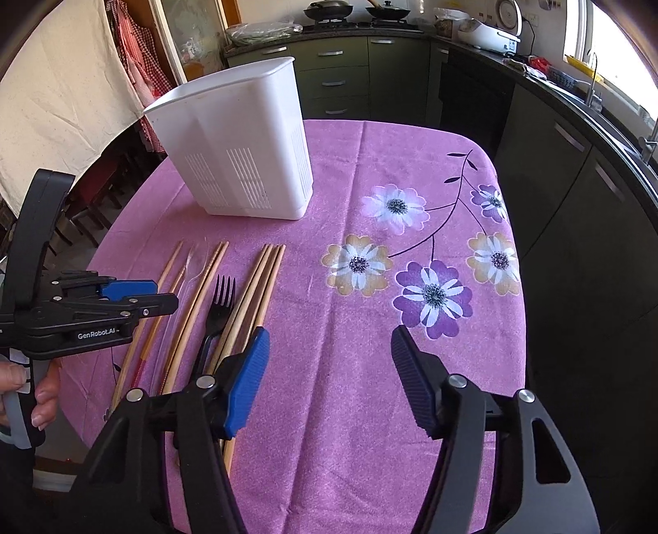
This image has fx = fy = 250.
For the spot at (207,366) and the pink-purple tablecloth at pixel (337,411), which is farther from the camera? spot at (207,366)
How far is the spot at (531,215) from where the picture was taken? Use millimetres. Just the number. 647
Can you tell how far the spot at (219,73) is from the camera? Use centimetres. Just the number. 17.2
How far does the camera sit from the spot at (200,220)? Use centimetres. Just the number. 28.8
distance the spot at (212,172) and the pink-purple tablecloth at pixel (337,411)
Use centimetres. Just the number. 23.9
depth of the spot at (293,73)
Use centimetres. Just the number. 15.8
